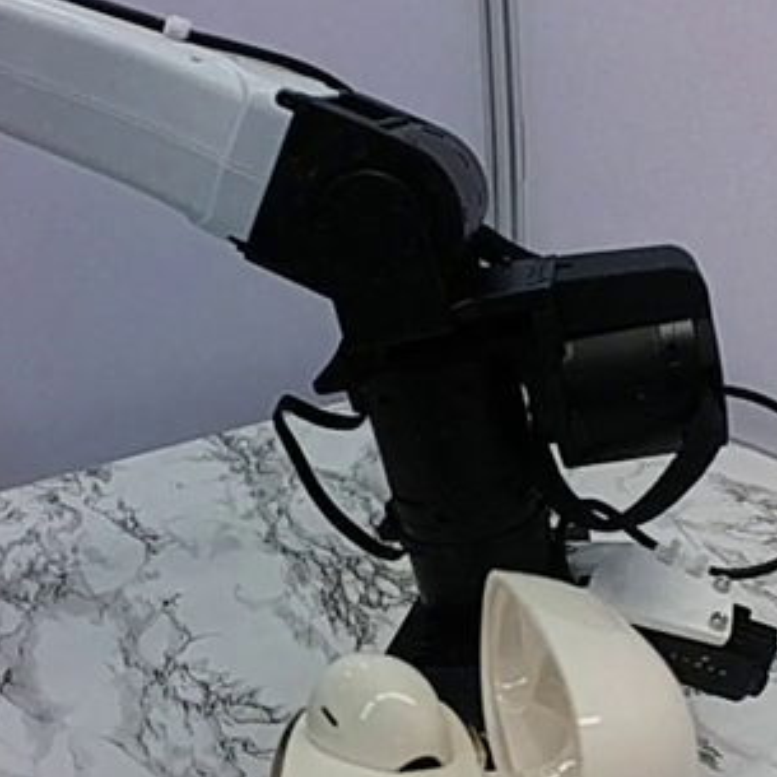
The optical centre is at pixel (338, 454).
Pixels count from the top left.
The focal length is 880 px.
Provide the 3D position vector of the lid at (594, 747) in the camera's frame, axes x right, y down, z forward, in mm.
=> (21, 23, 65)
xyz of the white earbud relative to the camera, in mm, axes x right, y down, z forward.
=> (4, 27, 90)
